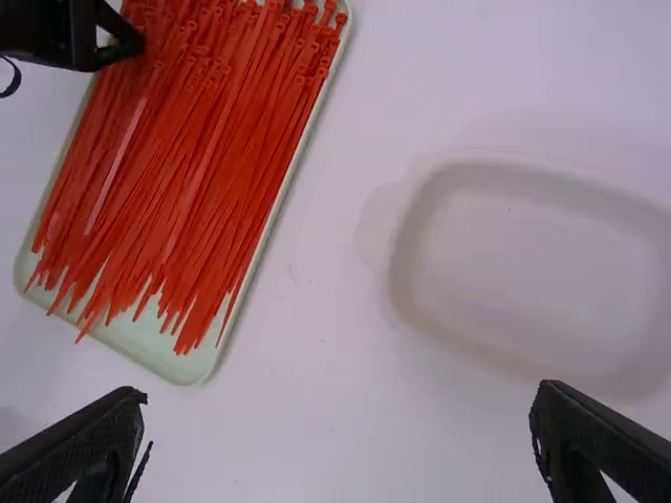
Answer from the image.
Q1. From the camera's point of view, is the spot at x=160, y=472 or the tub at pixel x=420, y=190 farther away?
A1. The spot at x=160, y=472

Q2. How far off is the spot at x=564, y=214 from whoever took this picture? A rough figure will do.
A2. 29 cm

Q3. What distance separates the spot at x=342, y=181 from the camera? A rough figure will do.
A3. 35 cm

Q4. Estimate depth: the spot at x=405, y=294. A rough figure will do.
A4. 31 cm

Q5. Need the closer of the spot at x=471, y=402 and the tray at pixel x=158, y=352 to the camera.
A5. The spot at x=471, y=402

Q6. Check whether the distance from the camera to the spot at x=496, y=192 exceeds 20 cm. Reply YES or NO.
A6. YES

